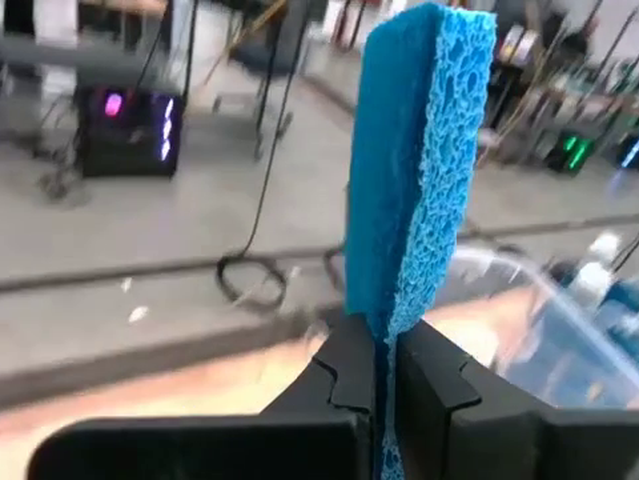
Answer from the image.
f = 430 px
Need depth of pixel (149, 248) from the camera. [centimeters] 188.3 centimeters.
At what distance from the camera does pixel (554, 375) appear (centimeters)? 39.1 centimeters.
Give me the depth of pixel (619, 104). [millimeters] 4579 millimeters.
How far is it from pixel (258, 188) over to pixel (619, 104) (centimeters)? 429.9 centimeters.
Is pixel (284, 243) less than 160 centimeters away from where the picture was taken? No.
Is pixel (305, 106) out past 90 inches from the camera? Yes.
